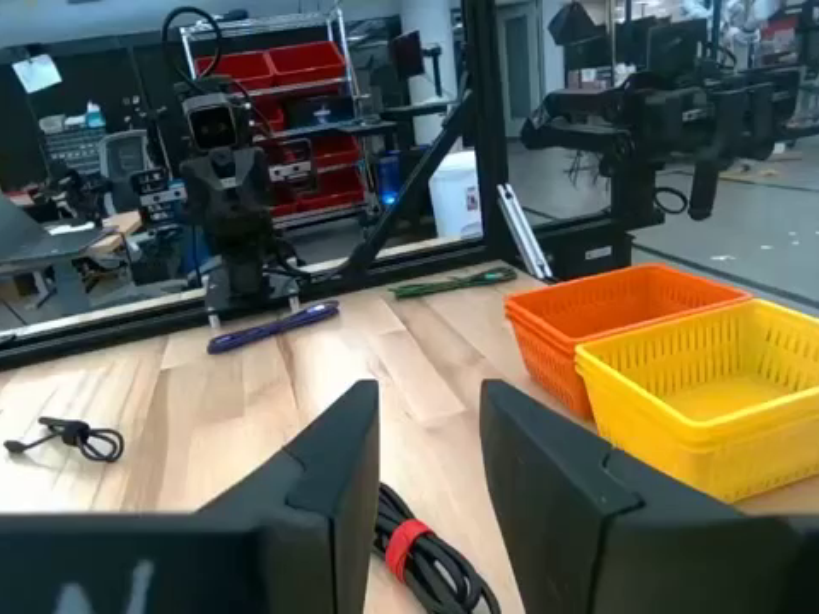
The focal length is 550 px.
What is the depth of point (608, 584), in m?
0.058
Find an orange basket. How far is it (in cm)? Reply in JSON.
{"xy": [567, 314], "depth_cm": 50.0}
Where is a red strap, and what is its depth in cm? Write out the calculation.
Location: (410, 529)
Endpoints: (391, 570), (418, 520)
Size in the image = sqrt((418 - 391)**2 + (570 - 520)**2) = 57 px
Real size ~ 2.9 cm
Depth = focal length * real size / size in the image = 550 * 2.9 / 57 = 28.0 cm
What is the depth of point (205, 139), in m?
0.569
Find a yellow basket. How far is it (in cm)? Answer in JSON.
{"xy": [760, 418], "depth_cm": 28.3}
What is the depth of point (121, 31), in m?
4.742
